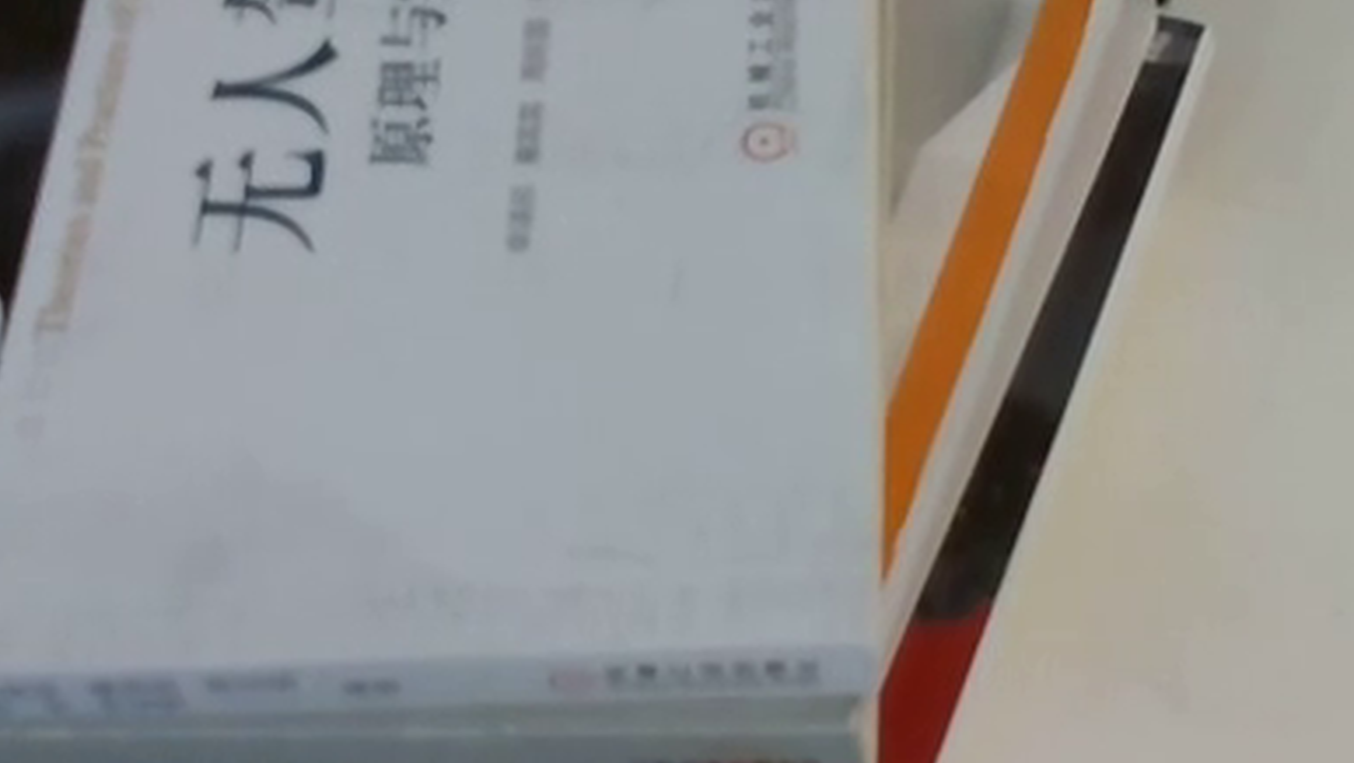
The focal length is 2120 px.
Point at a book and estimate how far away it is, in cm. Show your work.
Pixel: (421, 365)
Opposite edges: (40, 189), (879, 189)
Size in pixels = 879 - 40 = 839 px
Real size ≈ 10.6 cm
Depth = focal length · real size / size in pixels = 2120 · 10.6 / 839 = 26.8 cm
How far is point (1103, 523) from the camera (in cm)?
37.9
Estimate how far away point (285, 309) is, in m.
0.26
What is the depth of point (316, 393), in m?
0.26
